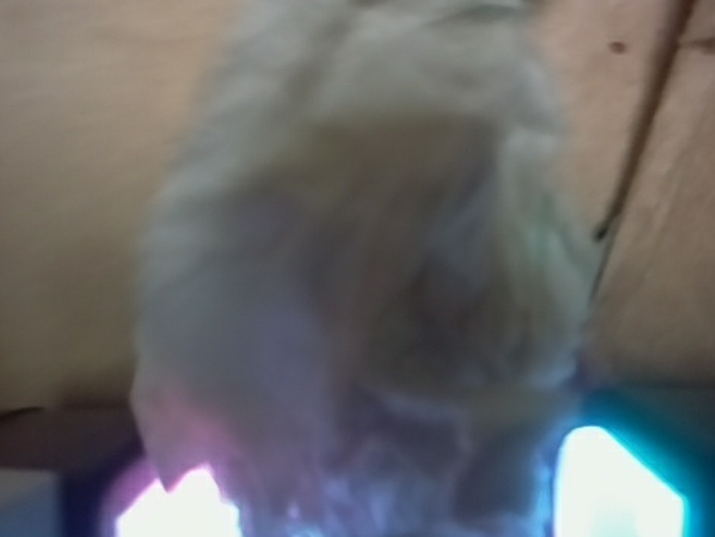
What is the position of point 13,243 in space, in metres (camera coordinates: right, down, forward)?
(-0.047, -0.003, 0.067)

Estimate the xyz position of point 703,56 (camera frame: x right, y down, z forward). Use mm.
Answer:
(43, -26, 58)

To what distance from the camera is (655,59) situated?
6.1 cm

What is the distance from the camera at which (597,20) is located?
6.0 centimetres

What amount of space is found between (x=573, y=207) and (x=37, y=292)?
0.073 meters

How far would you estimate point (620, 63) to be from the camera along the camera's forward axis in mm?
61

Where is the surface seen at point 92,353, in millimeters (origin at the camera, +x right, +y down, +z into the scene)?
(-37, 12, 71)

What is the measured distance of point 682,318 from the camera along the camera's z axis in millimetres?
67

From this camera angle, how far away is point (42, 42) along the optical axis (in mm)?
62

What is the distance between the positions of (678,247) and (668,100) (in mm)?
19

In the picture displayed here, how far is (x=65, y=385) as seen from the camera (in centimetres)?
7.2

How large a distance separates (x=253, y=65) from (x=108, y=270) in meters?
0.033

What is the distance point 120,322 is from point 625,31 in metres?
0.077

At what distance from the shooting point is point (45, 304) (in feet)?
0.227

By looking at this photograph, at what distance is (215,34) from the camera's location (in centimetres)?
6.3

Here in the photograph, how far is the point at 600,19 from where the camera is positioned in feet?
0.197

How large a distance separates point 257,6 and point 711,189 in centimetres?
6.3

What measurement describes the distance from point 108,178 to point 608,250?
0.067 metres
